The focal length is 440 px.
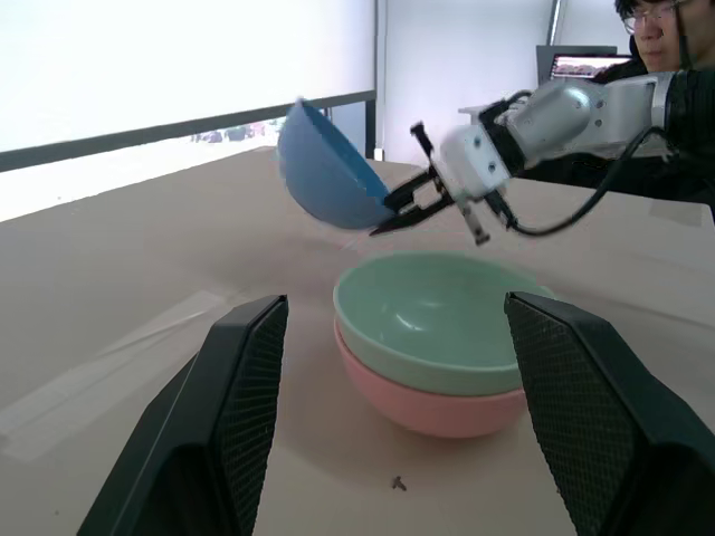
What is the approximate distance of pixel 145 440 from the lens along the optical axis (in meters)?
0.060

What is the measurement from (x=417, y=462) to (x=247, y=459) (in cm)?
19.3

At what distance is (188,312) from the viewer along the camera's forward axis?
0.389m

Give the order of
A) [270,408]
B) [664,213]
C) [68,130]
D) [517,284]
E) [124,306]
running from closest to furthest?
[270,408]
[517,284]
[124,306]
[664,213]
[68,130]

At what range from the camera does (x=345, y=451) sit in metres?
0.249

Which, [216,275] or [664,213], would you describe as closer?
[216,275]

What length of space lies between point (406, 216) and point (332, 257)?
0.426 ft

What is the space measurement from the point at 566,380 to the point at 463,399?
0.151 m

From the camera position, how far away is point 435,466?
0.238 m

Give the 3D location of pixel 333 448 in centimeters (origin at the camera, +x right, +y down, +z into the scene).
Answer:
(-1.3, 10.1, 25.1)

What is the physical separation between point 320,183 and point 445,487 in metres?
0.235

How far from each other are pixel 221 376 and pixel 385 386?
0.178m

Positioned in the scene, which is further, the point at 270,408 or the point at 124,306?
the point at 124,306

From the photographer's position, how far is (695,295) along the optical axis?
15.79 inches

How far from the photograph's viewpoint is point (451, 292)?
1.102 feet

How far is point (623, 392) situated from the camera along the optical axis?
6.2cm

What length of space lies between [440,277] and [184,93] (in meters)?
0.897

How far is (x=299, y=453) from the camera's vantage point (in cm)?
24.9

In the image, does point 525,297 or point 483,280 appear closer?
point 525,297

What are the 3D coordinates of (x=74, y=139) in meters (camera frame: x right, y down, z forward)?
(-0.542, -0.255, 0.839)

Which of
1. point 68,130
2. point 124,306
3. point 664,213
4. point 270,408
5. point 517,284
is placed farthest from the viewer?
point 68,130

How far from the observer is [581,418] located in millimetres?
70

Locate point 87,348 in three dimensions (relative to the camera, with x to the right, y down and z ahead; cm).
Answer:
(-21.2, 6.1, 34.6)
